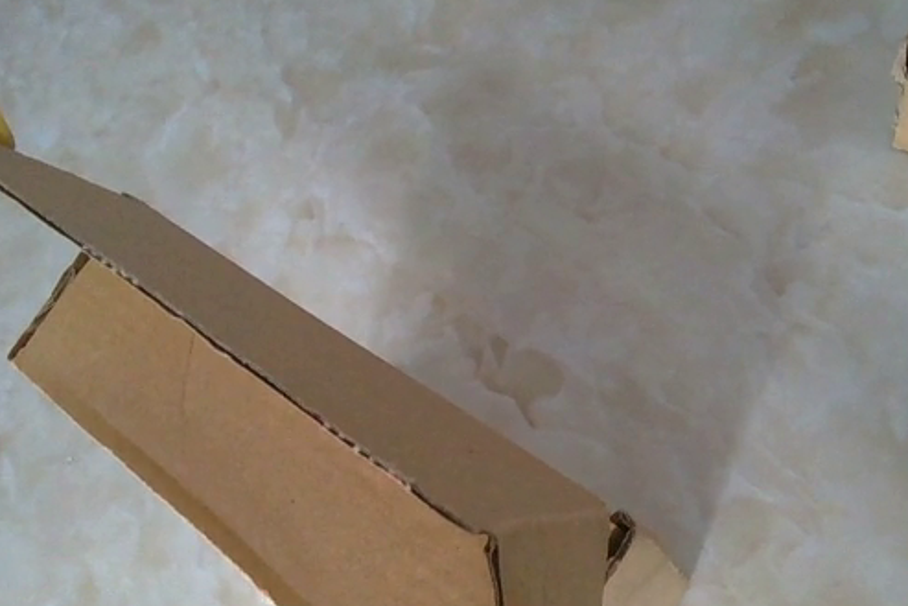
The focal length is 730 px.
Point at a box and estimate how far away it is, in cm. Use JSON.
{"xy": [341, 479], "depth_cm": 13.3}
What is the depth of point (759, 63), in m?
0.319
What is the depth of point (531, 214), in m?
0.328
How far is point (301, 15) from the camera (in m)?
0.416
